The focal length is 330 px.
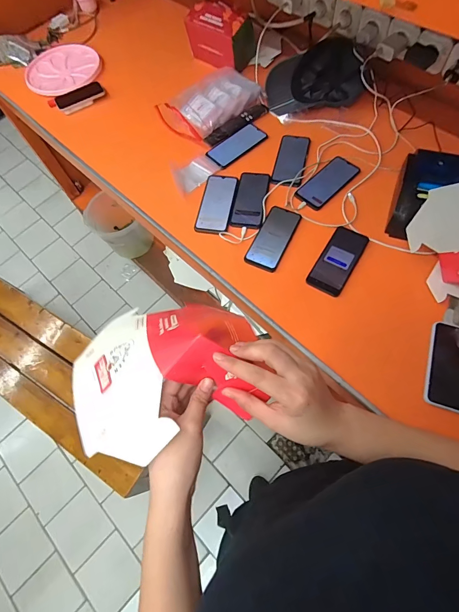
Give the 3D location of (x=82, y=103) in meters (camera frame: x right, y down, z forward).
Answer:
(-0.431, -0.596, 0.970)

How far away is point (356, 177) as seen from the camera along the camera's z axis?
798 millimetres

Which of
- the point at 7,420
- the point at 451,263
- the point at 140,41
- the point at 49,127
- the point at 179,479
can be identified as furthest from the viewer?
the point at 7,420

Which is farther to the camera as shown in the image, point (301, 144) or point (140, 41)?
point (140, 41)

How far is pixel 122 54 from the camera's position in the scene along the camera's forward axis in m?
1.03

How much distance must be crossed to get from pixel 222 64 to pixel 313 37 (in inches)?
10.36

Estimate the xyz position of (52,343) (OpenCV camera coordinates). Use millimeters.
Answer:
(-574, 120, 1069)

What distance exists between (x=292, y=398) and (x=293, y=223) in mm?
538

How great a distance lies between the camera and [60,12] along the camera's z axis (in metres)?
1.15

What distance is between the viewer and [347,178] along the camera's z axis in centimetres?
79.4

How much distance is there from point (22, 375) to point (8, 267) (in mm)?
928

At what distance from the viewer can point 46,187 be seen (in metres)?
1.87

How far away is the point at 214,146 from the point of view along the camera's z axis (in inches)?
34.15

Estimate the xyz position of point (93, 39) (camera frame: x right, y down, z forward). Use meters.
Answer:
(-0.445, -0.871, 1.081)

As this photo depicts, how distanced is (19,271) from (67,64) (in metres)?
1.03

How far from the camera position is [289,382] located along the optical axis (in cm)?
30.6

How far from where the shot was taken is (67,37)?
1110mm

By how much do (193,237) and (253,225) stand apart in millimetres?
142

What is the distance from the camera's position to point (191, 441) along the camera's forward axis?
1.037 feet

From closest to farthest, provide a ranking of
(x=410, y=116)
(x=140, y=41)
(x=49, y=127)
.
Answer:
(x=410, y=116)
(x=49, y=127)
(x=140, y=41)

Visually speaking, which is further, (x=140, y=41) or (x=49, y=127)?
(x=140, y=41)

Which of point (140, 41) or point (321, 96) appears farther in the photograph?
point (140, 41)

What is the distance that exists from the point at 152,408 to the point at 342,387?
40.4 cm
